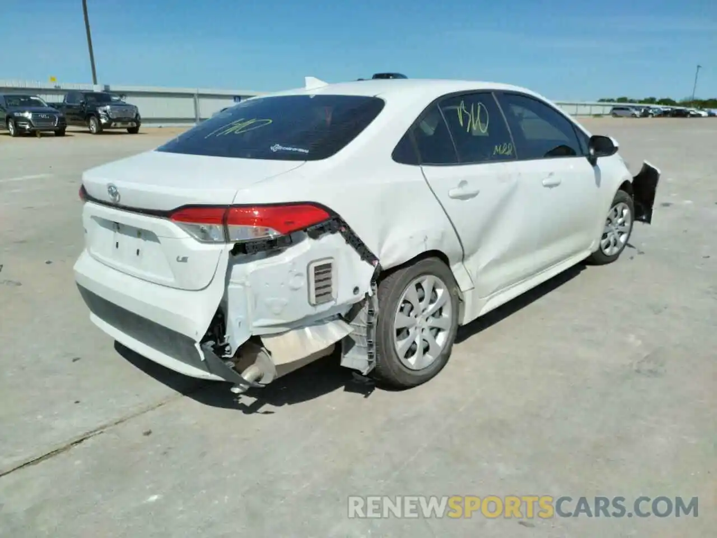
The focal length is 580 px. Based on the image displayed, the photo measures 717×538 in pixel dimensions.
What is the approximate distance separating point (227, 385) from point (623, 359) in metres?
2.44

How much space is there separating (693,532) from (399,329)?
5.23 feet

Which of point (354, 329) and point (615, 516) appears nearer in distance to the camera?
point (615, 516)

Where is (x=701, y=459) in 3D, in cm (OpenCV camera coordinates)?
(157, 87, 267)

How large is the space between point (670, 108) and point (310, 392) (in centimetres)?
7296

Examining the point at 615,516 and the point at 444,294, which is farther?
the point at 444,294

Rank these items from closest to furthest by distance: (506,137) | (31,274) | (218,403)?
(218,403) → (506,137) → (31,274)

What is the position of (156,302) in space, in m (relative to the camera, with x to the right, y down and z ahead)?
(-0.96, 0.16, 2.77)

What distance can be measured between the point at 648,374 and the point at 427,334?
1.36 meters

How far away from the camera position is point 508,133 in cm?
394

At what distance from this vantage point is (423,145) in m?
3.27

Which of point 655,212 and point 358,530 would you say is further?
point 655,212

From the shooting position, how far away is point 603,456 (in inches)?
107

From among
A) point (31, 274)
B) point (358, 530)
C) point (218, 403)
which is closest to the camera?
point (358, 530)

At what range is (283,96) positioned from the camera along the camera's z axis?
3824 millimetres

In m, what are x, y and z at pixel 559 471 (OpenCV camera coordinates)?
(0.90, 0.90, 2.61)

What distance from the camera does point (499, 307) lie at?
459 centimetres

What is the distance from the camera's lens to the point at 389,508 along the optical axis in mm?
2422

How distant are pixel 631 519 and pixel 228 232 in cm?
203

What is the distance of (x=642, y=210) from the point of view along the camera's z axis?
19.5ft

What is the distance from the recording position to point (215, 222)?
8.23 feet

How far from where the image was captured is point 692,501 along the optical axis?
2.42 metres

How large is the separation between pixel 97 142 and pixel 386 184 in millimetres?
20101
